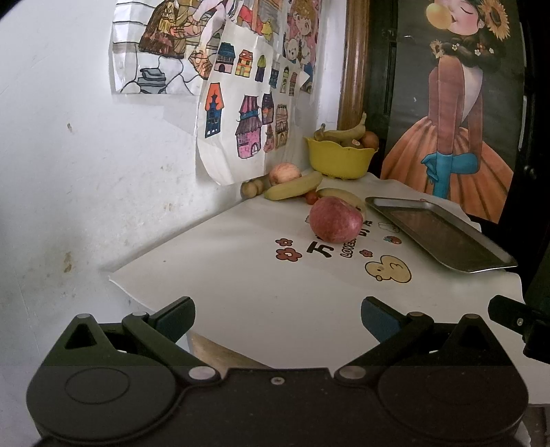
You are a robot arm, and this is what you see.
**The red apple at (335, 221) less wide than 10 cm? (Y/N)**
Y.

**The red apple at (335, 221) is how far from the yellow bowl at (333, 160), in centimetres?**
38.3

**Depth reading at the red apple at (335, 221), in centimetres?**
32.1

